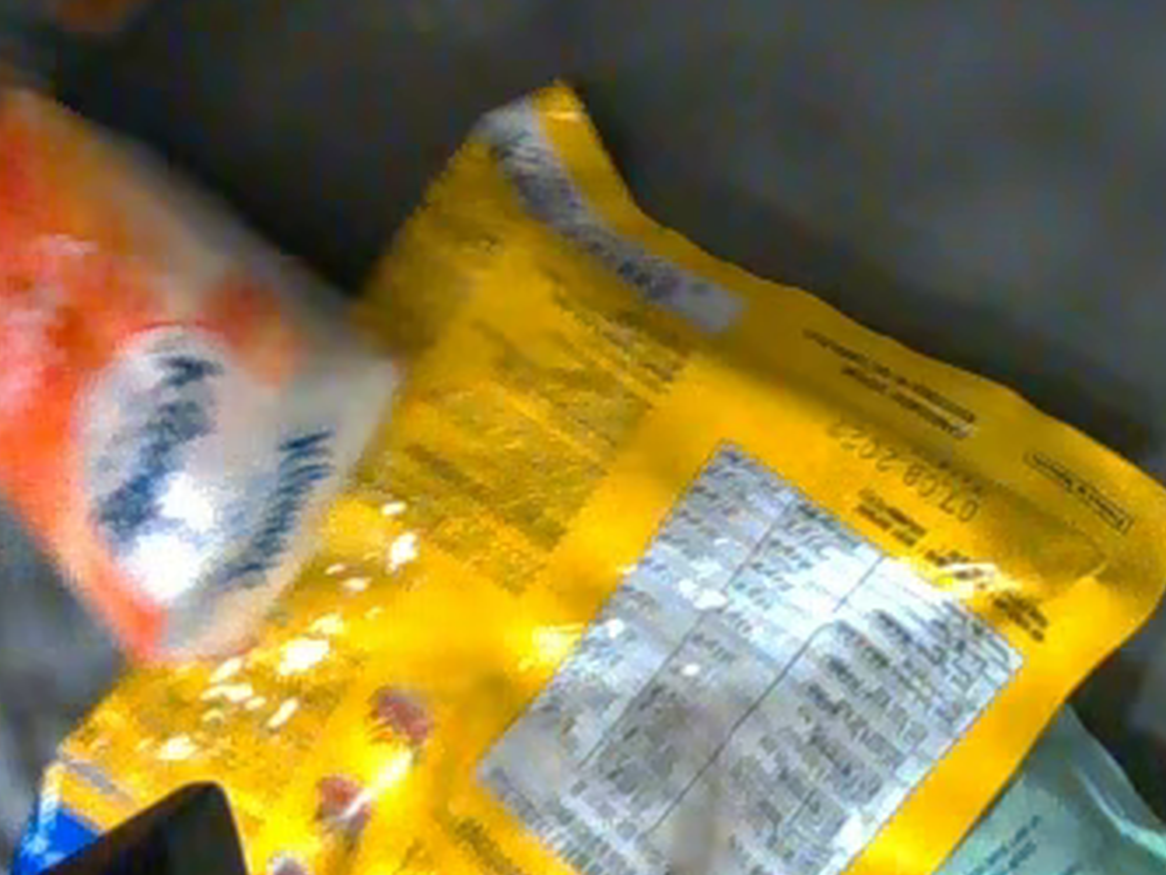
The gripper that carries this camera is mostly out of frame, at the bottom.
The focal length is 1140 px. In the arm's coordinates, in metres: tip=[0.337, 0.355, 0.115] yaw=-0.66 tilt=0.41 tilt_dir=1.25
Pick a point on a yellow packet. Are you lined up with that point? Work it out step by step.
Yellow packet: pixel (716, 593)
Going straight down, the gripper lands at: (795, 644)
Gap right in the image: about -0.012 m
Gap up in the image: about 0.007 m
Image right, in the arm's axes = (cos(yaw), sin(yaw)) = (cos(-0.66), sin(-0.66)) = (0.790, -0.613)
Image up, in the arm's axes = (-sin(yaw), cos(yaw)) = (0.613, 0.790)
Move = gap right * image right + gap up * image up = -0.012 * (0.790, -0.613) + 0.007 * (0.613, 0.790) = (-0.005, 0.013) m
Goal = tip + move = (0.337, 0.355) + (-0.005, 0.013) = (0.332, 0.368) m
Distance to move = sqrt((-0.005)^2 + 0.013^2) = 0.014 m
Lined up (within 0.02 m)? 0.014 < 0.02, so yes
